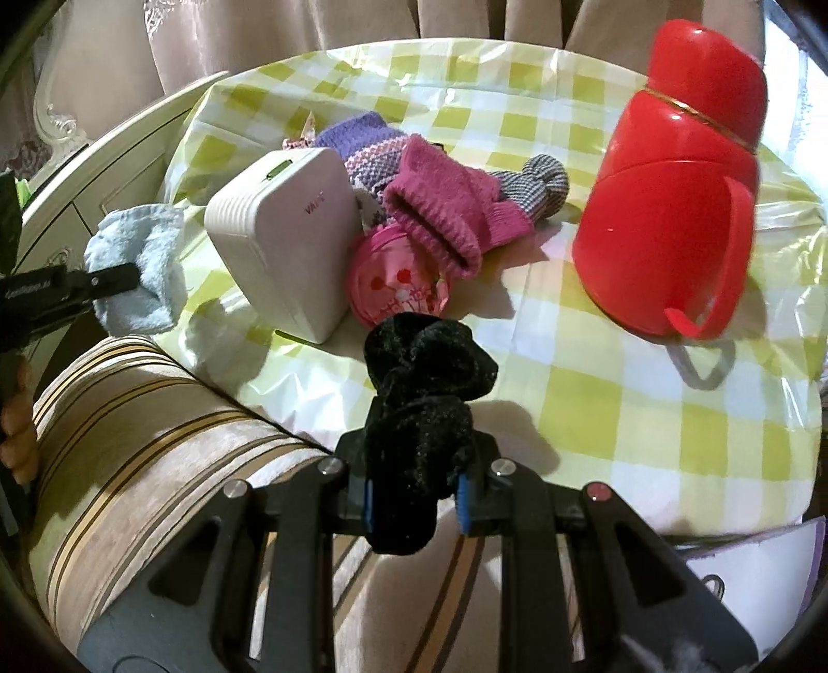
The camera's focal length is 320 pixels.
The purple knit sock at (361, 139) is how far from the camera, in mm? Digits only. 203
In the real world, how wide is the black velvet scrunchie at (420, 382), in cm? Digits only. 3.2
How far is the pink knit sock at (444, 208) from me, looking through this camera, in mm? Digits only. 191
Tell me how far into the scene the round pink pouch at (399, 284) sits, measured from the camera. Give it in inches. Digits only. 7.7
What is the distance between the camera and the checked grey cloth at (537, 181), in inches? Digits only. 10.0
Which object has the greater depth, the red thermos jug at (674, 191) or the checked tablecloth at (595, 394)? checked tablecloth
